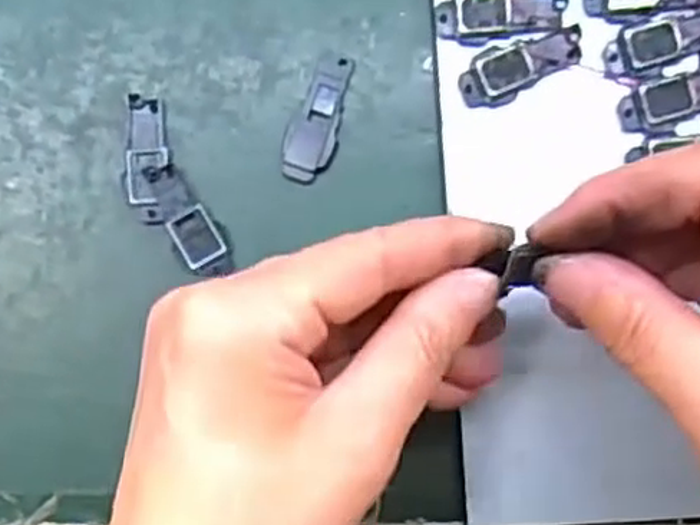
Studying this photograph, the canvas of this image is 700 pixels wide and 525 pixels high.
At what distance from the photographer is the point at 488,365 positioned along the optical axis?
269 mm

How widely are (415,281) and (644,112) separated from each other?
10.7 cm

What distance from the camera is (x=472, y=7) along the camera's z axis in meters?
0.30

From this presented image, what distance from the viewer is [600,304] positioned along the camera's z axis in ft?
0.76

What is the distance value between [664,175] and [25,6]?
21.1cm

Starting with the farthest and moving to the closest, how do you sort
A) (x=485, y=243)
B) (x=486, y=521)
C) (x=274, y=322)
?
(x=486, y=521) > (x=485, y=243) > (x=274, y=322)

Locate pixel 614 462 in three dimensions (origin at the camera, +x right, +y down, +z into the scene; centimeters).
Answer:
(8.4, 6.3, 29.2)

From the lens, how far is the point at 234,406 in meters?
0.21

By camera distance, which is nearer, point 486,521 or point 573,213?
point 573,213

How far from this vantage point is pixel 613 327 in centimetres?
22.9

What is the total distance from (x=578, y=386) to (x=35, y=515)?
0.591 feet

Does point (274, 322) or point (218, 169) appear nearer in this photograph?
point (274, 322)

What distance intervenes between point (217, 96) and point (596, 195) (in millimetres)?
137

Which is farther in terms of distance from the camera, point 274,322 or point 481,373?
point 481,373

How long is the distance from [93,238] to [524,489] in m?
0.16

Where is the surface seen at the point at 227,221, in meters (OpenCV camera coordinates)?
(-0.039, -0.012, 0.303)

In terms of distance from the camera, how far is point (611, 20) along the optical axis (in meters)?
0.30

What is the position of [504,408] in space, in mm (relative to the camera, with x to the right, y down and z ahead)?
(49, 46, 294)

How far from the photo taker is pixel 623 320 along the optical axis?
227mm

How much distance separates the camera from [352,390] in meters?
0.23

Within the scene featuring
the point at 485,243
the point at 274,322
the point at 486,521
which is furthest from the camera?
the point at 486,521

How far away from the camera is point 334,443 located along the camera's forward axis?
0.712 feet

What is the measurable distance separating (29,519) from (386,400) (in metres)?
0.14
